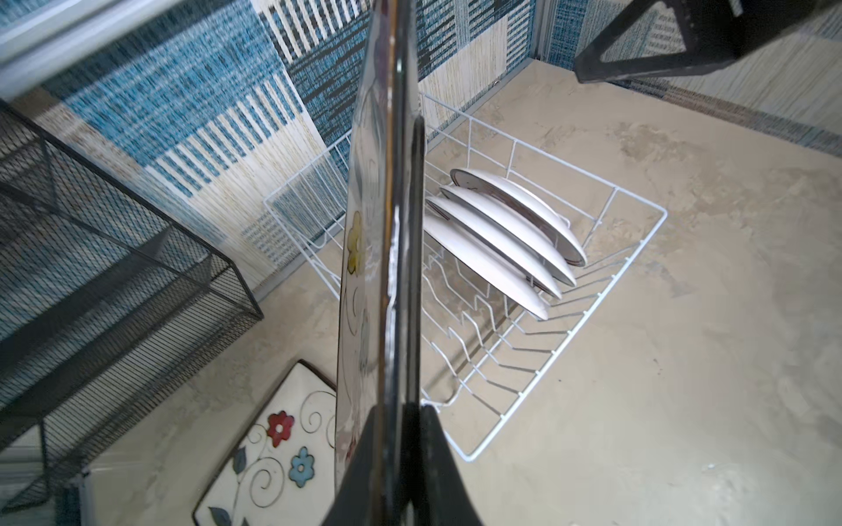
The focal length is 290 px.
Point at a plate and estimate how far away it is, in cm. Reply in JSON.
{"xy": [469, 178], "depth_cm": 33.5}
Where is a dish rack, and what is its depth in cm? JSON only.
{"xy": [489, 351], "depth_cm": 39.9}
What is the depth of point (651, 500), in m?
0.30
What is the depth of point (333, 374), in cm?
43.8
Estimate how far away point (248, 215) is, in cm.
48.0
